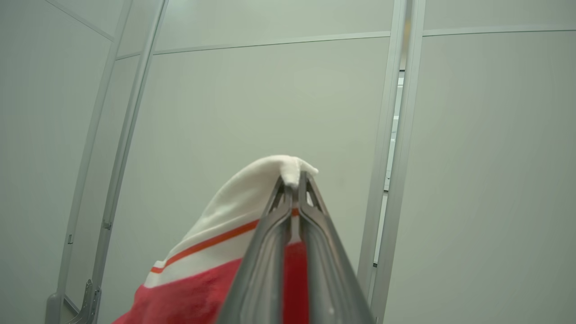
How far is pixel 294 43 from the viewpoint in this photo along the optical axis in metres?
0.655

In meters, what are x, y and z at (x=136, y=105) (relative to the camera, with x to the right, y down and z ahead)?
(-0.581, -0.216, 0.841)

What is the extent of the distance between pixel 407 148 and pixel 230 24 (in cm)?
68.3

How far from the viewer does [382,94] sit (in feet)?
1.826

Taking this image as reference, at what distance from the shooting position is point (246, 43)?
27.94 inches

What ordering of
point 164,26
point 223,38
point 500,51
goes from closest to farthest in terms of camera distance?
point 500,51 < point 223,38 < point 164,26

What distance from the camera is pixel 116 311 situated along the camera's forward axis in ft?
2.608

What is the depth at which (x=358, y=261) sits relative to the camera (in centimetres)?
53.6

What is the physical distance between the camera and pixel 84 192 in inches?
34.15

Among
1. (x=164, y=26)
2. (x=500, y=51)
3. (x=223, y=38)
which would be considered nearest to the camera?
(x=500, y=51)

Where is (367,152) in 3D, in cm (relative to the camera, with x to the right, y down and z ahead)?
(20.0, -2.1, 55.3)

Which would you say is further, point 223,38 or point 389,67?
point 223,38

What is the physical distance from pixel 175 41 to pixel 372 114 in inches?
29.89

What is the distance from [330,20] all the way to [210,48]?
0.408 meters

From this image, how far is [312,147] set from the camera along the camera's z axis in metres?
0.600

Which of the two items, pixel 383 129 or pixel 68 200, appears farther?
pixel 68 200

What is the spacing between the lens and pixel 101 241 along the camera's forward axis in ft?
2.828

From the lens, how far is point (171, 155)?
0.761 meters

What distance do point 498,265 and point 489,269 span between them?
0.019 meters

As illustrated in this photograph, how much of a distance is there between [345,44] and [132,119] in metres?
0.807

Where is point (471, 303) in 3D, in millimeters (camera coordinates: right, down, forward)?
(398, 309, 461)

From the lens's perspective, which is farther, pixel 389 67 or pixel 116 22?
pixel 116 22

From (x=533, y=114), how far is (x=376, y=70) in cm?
35.3
